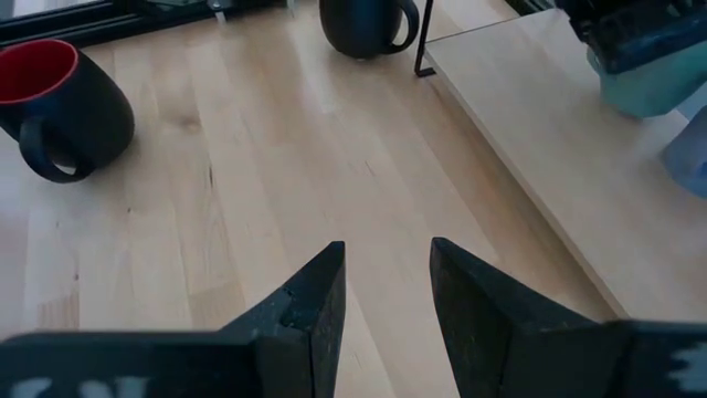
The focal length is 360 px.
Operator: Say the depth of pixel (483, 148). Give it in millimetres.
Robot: 406 mm
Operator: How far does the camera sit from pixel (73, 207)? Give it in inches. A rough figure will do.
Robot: 15 in
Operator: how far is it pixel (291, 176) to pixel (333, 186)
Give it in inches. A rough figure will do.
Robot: 2 in
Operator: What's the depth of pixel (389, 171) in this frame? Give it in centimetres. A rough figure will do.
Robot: 39 cm
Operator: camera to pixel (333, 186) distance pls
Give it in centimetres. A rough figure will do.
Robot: 38 cm
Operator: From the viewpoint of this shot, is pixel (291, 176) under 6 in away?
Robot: No
